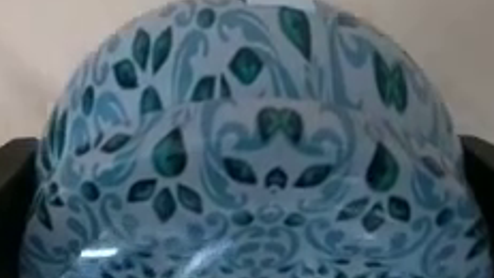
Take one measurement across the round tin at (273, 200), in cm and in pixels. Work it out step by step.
True span ≈ 5.5 cm
Opposite edges: (36, 178), (481, 220)
Span in the image = √((481 − 36)² + (220 − 178)²) = 447 px
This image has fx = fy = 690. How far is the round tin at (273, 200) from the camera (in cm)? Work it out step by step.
Depth = focal length × true span / span in the image = 690 × 5.5 / 447 = 8.5 cm
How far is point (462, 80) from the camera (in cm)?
14.3
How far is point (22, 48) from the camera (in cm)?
25.5
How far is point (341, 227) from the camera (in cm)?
7.9
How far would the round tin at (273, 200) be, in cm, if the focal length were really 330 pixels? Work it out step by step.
Depth = focal length × true span / span in the image = 330 × 5.5 / 447 = 4.1 cm
